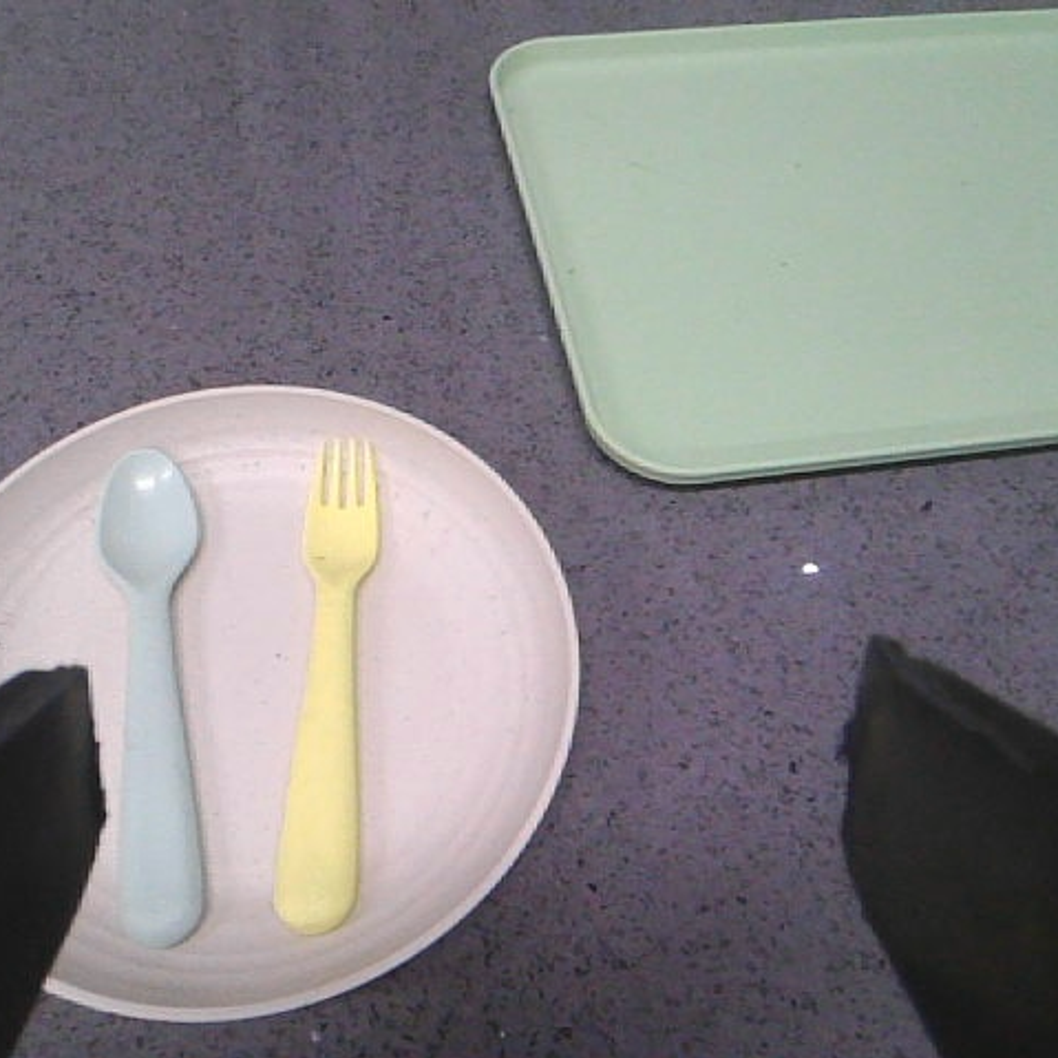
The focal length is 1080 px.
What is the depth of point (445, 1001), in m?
0.29
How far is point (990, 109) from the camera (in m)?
0.52
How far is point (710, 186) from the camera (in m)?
0.48
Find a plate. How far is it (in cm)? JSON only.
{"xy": [469, 641], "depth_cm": 34.8}
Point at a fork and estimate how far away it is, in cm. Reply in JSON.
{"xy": [316, 873], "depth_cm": 29.6}
